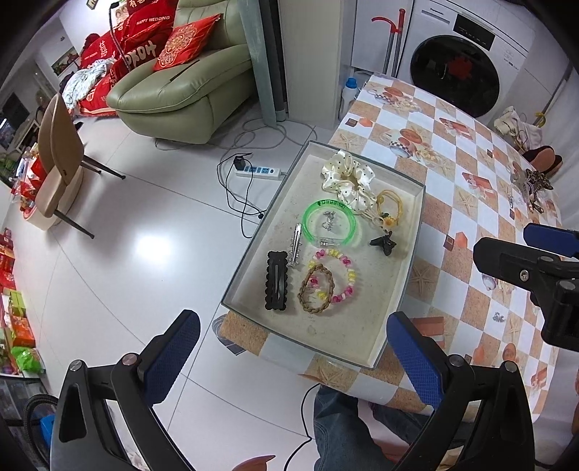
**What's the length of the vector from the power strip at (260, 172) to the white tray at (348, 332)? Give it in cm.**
90.6 centimeters

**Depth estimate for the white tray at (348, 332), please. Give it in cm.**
27.5 centimeters

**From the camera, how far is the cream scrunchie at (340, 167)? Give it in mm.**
317 millimeters

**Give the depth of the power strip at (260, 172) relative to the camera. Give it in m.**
1.016 meters

